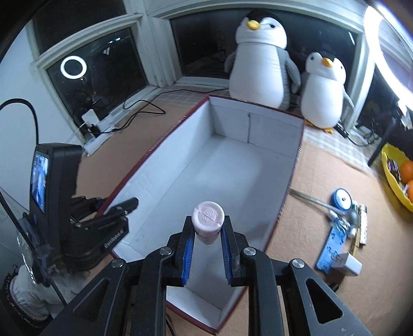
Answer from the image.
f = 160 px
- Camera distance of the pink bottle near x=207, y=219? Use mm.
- 105 millimetres.
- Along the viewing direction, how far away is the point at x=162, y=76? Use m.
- Close to 0.560 metres.
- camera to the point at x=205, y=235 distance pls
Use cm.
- The camera is 10.6 centimetres from the point at x=205, y=235.
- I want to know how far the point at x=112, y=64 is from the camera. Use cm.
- Around 39.5 centimetres.
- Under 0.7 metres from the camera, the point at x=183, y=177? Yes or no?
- yes
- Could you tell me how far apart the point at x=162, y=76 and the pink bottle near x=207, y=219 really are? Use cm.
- I get 67.8 centimetres.
